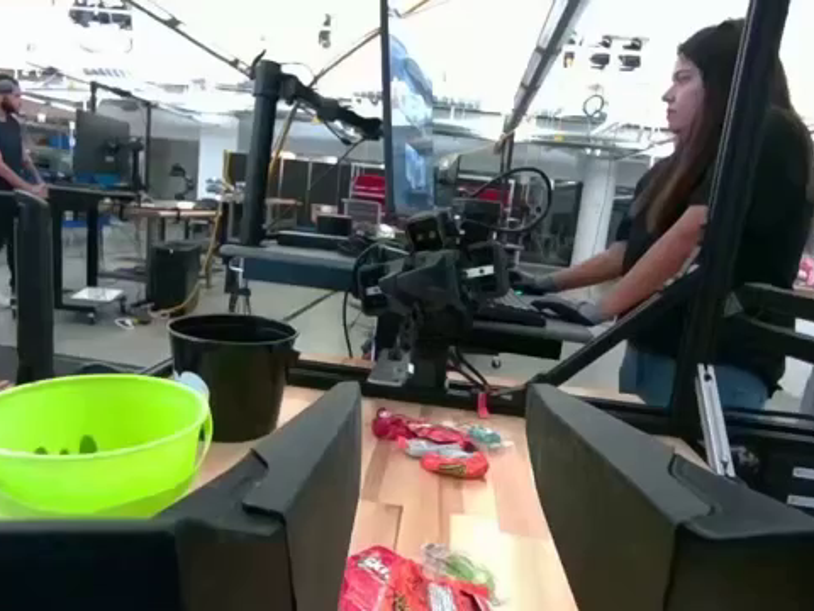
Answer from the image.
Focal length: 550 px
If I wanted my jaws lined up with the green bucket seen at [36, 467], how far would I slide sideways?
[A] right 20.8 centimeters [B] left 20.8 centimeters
B
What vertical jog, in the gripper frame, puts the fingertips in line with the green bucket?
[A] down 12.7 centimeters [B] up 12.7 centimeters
A
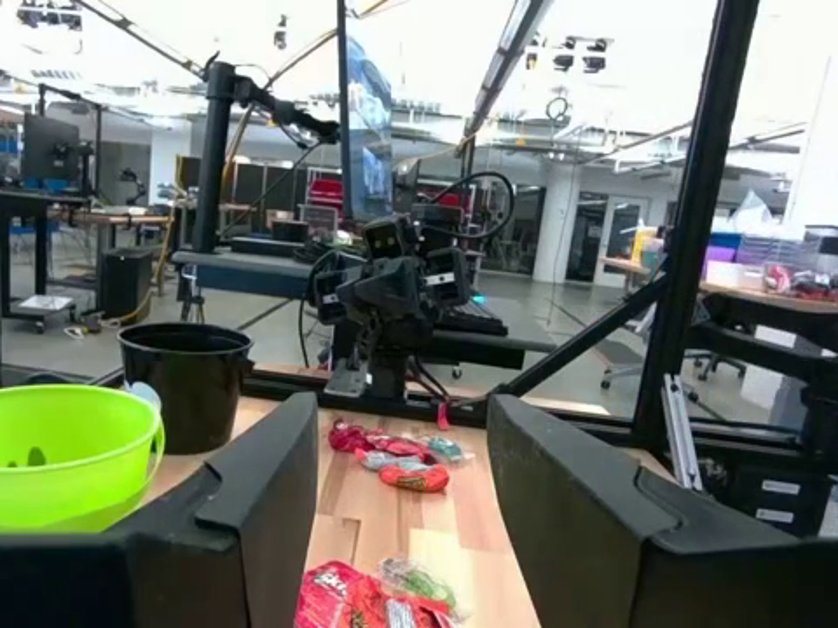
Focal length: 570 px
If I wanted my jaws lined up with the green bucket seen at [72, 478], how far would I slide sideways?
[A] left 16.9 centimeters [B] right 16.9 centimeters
A
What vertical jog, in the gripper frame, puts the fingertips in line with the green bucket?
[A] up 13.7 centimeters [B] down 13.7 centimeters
B
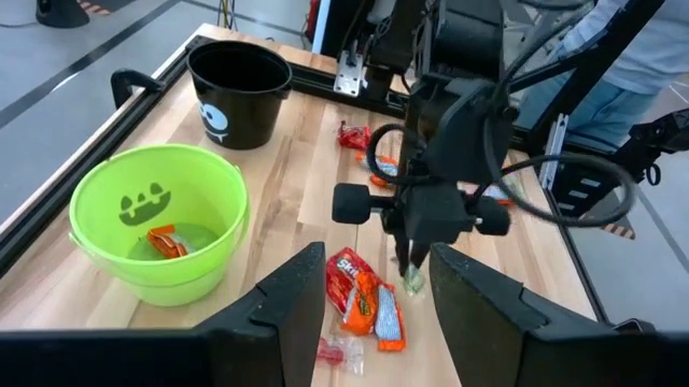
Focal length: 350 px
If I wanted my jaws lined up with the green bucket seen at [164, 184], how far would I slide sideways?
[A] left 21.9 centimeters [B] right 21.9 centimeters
A
